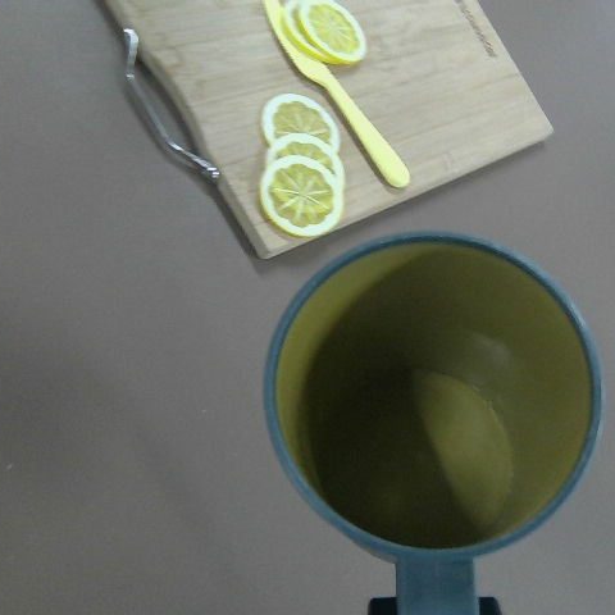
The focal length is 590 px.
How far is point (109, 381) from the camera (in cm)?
33.9
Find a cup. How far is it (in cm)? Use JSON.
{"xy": [434, 381], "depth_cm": 21.0}
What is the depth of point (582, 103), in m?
0.630
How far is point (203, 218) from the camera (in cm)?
39.4
